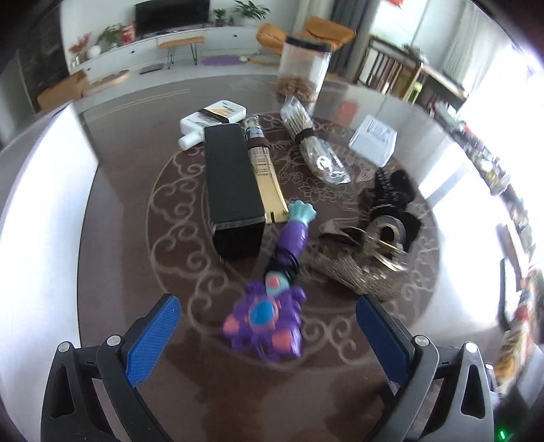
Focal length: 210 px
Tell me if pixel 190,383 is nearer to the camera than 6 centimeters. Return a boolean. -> False
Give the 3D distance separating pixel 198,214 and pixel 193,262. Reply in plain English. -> That's roughly 4.5 centimeters.
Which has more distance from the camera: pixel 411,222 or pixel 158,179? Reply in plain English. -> Pixel 158,179 is farther.
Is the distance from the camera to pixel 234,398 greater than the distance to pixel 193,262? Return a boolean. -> False
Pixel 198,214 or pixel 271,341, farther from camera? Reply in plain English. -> Pixel 198,214.
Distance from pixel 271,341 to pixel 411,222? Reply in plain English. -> roughly 15.6 centimeters
